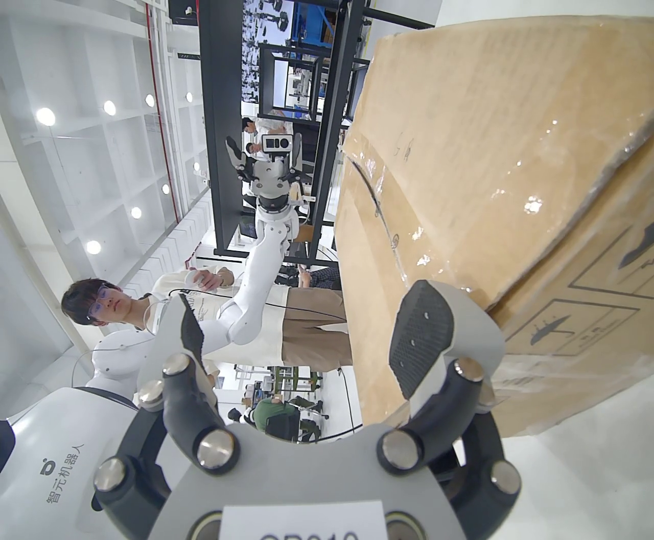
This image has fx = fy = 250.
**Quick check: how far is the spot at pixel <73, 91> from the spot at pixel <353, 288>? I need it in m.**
Around 5.224 m, point to point.

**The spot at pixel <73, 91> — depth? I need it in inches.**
122.2 in from the camera.

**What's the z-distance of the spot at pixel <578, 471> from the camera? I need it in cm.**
Maybe 16.8 cm.

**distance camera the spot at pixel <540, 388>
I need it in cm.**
About 12.2 cm.

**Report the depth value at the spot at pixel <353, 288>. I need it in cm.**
Approximately 24.1 cm.

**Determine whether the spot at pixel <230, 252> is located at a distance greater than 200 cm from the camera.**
No.

